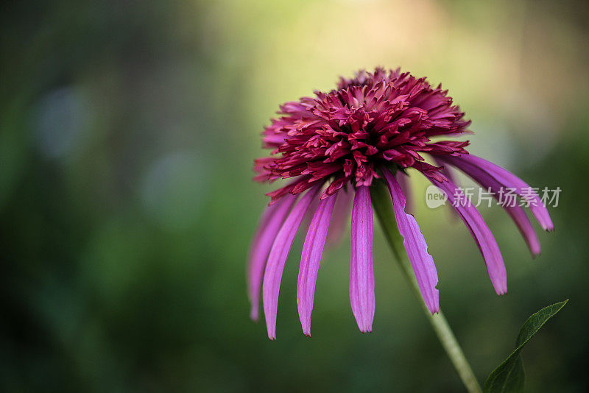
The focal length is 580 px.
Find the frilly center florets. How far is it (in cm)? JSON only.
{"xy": [359, 132], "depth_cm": 14.3}
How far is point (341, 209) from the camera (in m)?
0.202
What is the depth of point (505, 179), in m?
0.150
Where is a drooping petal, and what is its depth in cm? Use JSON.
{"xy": [281, 259], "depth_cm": 14.7}
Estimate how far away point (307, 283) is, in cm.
13.9
